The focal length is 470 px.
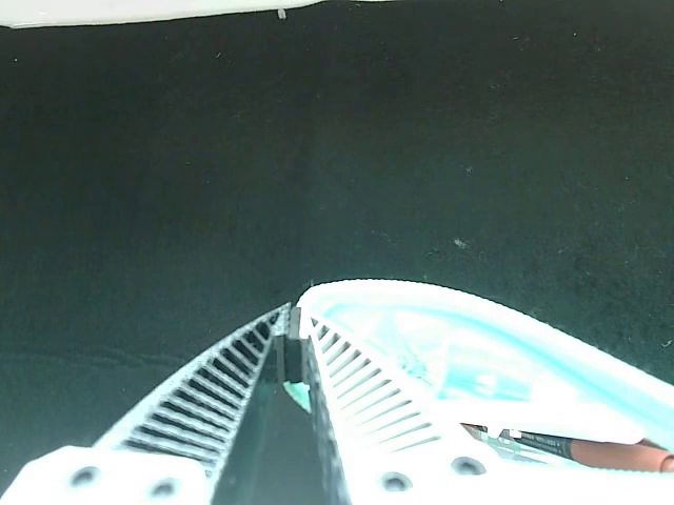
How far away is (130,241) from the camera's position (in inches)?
13.58

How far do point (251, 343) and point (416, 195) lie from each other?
22.1 cm

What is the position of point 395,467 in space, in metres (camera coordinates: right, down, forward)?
(0.009, 0.034, 0.076)

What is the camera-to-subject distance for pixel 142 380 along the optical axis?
1.065ft

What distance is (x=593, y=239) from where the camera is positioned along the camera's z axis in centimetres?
30.0

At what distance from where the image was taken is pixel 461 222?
313 millimetres

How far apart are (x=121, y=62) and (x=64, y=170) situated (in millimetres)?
95

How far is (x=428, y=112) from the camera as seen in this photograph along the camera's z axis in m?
0.330

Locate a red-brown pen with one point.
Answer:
[616, 456]

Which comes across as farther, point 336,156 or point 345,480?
point 336,156

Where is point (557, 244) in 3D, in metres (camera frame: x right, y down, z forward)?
(0.140, -0.005, 0.302)

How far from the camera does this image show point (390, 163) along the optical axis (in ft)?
1.075

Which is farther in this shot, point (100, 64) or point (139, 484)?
point (100, 64)

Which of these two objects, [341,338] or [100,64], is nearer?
[341,338]

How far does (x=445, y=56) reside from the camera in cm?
33.5

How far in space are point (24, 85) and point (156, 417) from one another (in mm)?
389

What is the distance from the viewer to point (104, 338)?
1.093 feet

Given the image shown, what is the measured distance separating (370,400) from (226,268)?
24.7 cm
